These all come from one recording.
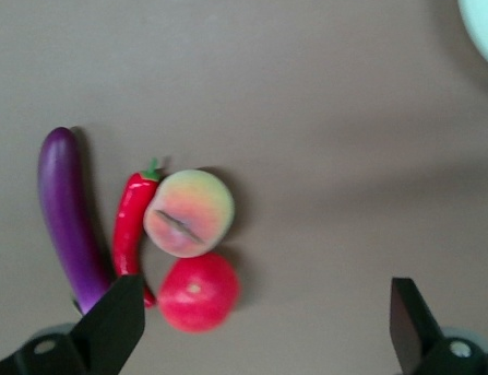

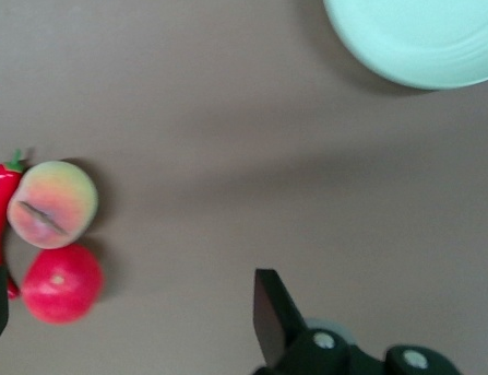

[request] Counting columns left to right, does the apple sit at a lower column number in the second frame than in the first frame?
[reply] yes
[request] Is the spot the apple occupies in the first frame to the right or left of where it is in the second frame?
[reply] right
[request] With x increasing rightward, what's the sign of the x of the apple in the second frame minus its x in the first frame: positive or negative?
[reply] negative
